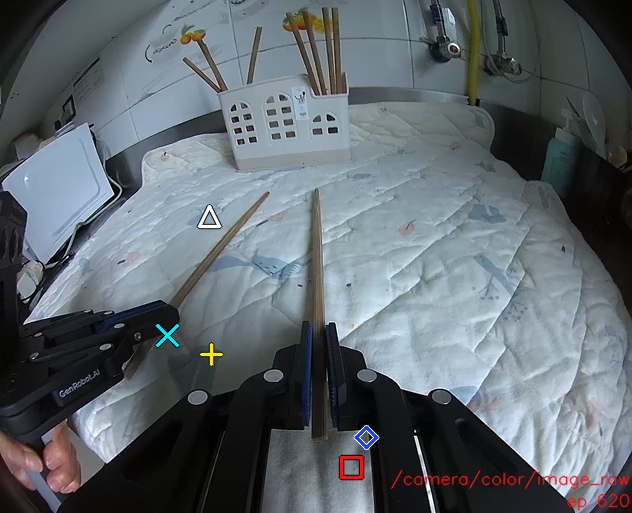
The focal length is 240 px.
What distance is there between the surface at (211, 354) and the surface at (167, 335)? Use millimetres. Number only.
43
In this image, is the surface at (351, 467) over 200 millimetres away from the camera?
no
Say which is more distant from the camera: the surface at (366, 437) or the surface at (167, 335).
surface at (167, 335)
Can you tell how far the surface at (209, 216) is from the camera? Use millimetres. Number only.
261
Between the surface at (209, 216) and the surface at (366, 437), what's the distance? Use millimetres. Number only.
265
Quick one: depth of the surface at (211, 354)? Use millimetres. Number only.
129
